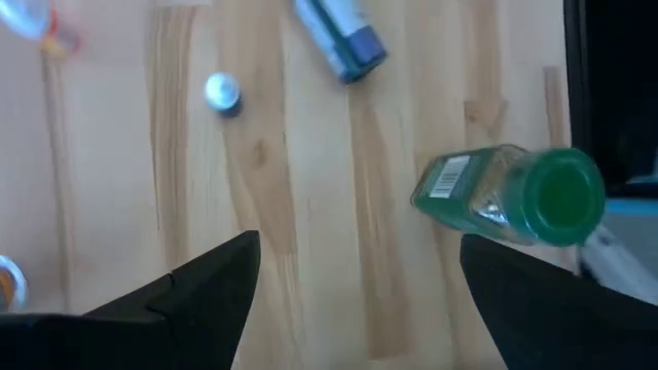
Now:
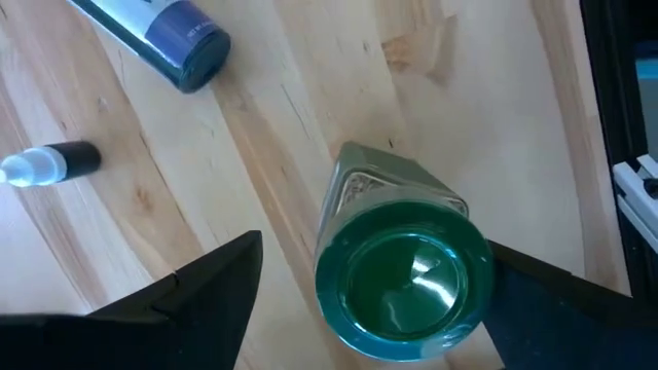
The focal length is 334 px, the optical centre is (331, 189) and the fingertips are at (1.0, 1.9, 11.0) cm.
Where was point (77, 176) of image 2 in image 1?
[215, 117]
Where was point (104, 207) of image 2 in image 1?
[224, 148]
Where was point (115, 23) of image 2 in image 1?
[333, 19]
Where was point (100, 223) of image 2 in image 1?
[213, 161]
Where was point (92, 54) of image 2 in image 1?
[272, 35]
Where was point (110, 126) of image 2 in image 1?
[259, 88]
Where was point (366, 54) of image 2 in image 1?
[454, 105]
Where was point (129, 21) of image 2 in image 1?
[343, 22]
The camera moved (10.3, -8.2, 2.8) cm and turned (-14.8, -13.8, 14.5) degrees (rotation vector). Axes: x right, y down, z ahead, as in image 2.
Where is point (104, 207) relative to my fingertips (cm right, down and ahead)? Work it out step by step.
Match in image 1: (224, 148)
Lens distortion: small
Corrected for the turn = (224, 148) rotated by (14.8, 13.8, -14.5) degrees = (286, 80)
Shift in x = 286 − 104 = 182 px
Pixels from centre = 286 − 331 = -45 px
Depth = (focal length × move right − pixels from centre × move ahead) ÷ shift = (334 × 10.3 − (-45) × 2.8) ÷ 182 = (3440.2 − (-126)) ÷ 182 = 3566.2 ÷ 182 = 19.6 cm
Right of the camera ≈ -13.5 cm
Down from the camera ≈ 1.1 cm
Offset = (right, down, depth) − fingertips = (-13.5, 1.1, 19.6) − (1.0, 1.9, 11.0) = (-14.5, -0.8, 8.6) cm
Between the fingers? no
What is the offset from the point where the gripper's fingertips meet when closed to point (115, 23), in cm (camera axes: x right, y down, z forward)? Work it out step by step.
Match in image 1: (333, 19)
Lens distortion: small
Corrected for the turn = (333, 19) rotated by (14.8, 13.8, -14.5) degrees = (358, -118)
Shift in x = 358 − 115 = 243 px
Pixels from centre = 358 − 331 = 27 px
Depth = (focal length × move right − pixels from centre × move ahead) ÷ shift = (334 × 10.3 − 27 × 2.8) ÷ 243 = (3440.2 − 75.6) ÷ 243 = 3364.6 ÷ 243 = 13.8 cm
Right of the camera ≈ -9.1 cm
Down from the camera ≈ -7.0 cm
Offset = (right, down, depth) − fingertips = (-9.1, -7.0, 13.8) − (1.0, 1.9, 11.0) = (-10.1, -8.9, 2.8) cm
Between the fingers? no
